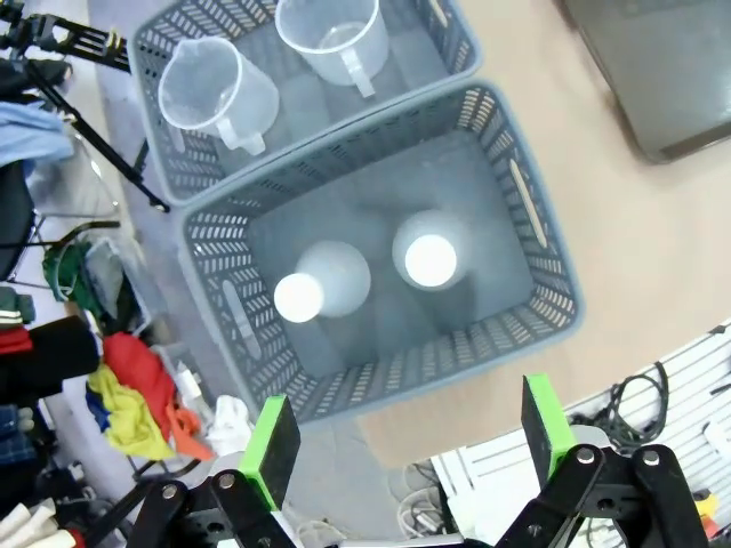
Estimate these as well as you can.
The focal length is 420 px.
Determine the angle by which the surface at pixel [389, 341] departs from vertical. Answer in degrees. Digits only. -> 88
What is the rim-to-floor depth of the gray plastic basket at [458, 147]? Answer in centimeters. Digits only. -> 12.2
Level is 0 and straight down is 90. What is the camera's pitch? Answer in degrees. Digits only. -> 79
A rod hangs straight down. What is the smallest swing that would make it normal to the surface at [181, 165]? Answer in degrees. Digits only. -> 88
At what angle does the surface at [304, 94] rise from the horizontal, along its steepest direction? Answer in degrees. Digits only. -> 1
